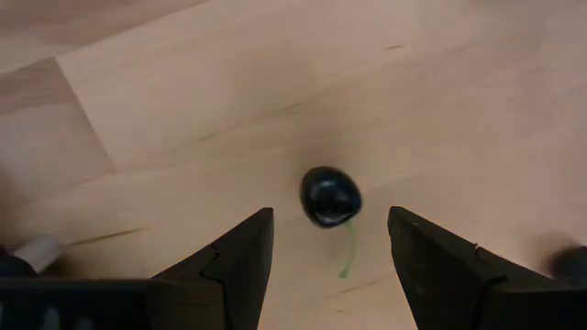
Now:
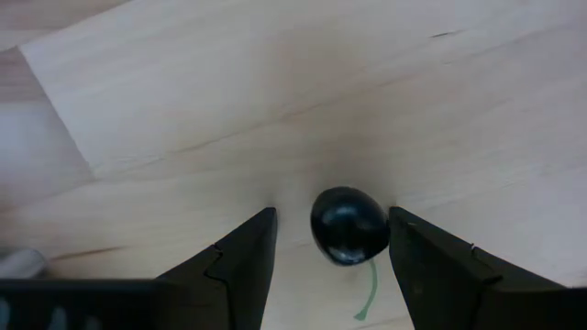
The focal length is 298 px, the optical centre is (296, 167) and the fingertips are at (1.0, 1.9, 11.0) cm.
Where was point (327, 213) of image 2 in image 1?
[313, 187]
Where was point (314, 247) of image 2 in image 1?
[303, 217]
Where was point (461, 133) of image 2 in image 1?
[411, 122]
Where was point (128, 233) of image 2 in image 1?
[142, 217]
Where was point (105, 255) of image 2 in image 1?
[119, 239]
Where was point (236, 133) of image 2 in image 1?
[231, 129]
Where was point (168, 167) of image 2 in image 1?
[175, 158]
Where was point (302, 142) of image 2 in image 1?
[285, 134]
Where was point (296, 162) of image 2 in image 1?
[280, 150]
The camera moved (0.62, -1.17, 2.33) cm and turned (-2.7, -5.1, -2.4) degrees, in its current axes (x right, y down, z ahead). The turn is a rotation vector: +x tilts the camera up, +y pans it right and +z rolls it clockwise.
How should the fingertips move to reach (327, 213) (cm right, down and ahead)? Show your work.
In image 1: (313, 187)
Lens distortion: small
Without the rotation = (313, 187) rotated by (2.7, 5.1, 2.4) degrees = (339, 174)
Parallax in y = 174 − 213 = -39 px
Pixels from centre = 174 − 167 = 7 px
Depth = (focal length × move down − pixels from centre × move ahead) / parallax = (298 × (-1.17) − 7 × 2.33) / (-39) = (-348.66 − 16.31) / (-39) = -364.97 / (-39) = 9.4 cm
Right of the camera = (x − centre x) × depth / focal length = (327 − 296) × 9.4 / 298 = 1.0 cm
Down from the camera = (y − centre y) × depth / focal length = (213 − 167) × 9.4 / 298 = 1.5 cm
From the fingertips = (right, down, depth) − fingertips = (1.0, 1.5, 9.4) − (1.0, 1.9, 11.0) = (0.0, -0.4, -1.6) cm
Between the fingers? yes
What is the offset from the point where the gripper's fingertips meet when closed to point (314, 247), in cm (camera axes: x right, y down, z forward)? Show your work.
In image 1: (303, 217)
Lens distortion: small
Without the rotation = (303, 217) rotated by (2.7, 5.1, 2.4) degrees = (328, 204)
Parallax in y = 204 − 247 = -43 px
Pixels from centre = 204 − 167 = 37 px
Depth = (focal length × move down − pixels from centre × move ahead) / parallax = (298 × (-1.17) − 37 × 2.33) / (-43) = (-348.66 − 86.21) / (-43) = -434.87 / (-43) = 10.1 cm
Right of the camera = (x − centre x) × depth / focal length = (314 − 296) × 10.1 / 298 = 0.6 cm
Down from the camera = (y − centre y) × depth / focal length = (247 − 167) × 10.1 / 298 = 2.7 cm
From the fingertips = (right, down, depth) − fingertips = (0.6, 2.7, 10.1) − (1.0, 1.9, 11.0) = (-0.4, 0.8, -0.9) cm
Between the fingers? yes
